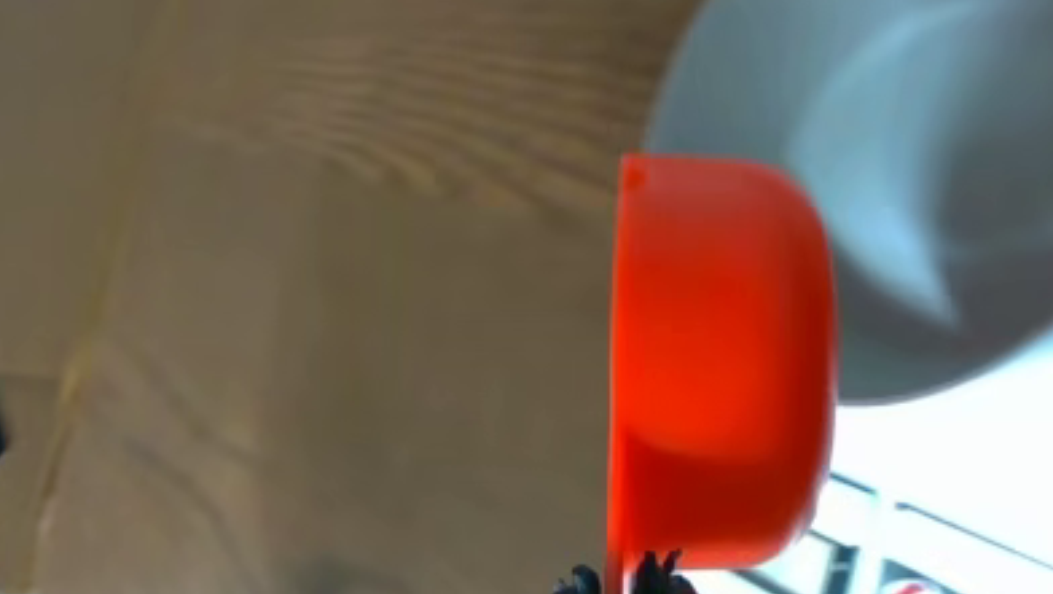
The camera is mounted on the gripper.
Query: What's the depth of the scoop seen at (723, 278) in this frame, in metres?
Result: Close to 0.106 metres.
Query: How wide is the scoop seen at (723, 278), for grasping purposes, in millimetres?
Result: Best guess: 26 millimetres.
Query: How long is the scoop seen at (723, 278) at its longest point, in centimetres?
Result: 5.3 centimetres or so.
